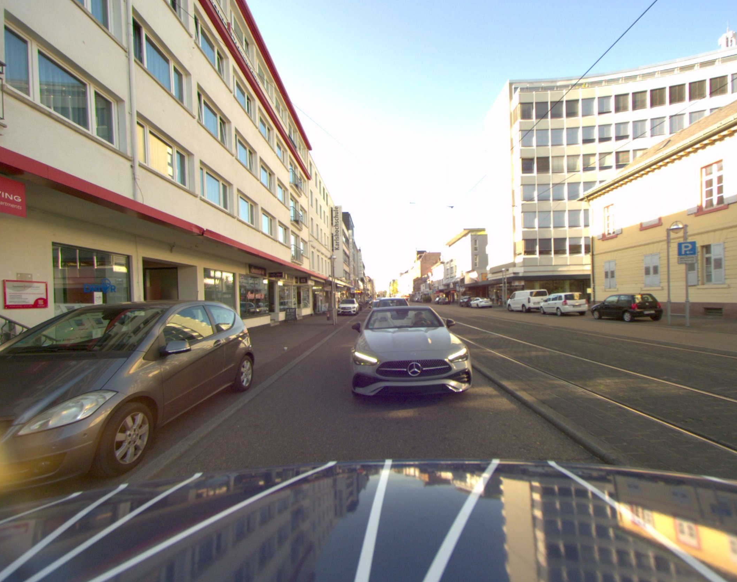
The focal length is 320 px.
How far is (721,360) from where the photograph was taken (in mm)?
6443

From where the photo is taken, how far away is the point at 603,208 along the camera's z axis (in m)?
22.4

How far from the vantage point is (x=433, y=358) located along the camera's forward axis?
173 inches

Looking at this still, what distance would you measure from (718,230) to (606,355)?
45.3 ft

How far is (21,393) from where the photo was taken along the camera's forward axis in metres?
2.86

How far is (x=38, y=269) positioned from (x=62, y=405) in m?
5.41

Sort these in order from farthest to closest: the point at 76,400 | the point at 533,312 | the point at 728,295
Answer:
1. the point at 533,312
2. the point at 728,295
3. the point at 76,400

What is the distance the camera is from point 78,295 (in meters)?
7.34

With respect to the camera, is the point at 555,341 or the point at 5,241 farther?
the point at 555,341

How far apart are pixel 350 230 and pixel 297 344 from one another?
59.6 m

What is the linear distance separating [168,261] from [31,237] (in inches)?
151

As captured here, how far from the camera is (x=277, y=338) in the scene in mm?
14141

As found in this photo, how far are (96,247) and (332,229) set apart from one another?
124ft

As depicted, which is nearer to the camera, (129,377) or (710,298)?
(129,377)

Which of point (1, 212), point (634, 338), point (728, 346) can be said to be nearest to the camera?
point (1, 212)

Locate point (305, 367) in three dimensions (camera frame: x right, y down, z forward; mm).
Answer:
(-1566, 1955, 8128)

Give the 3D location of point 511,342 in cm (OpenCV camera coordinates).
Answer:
(479, 172, 1019)

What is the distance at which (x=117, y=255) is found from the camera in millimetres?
8317

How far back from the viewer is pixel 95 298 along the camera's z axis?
7.74m

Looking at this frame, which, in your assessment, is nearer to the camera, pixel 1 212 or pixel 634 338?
pixel 1 212

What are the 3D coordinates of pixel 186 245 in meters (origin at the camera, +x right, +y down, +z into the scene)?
(-5.32, -1.33, 9.82)

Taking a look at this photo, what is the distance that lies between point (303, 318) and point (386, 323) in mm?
20509

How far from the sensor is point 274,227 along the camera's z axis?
20728mm
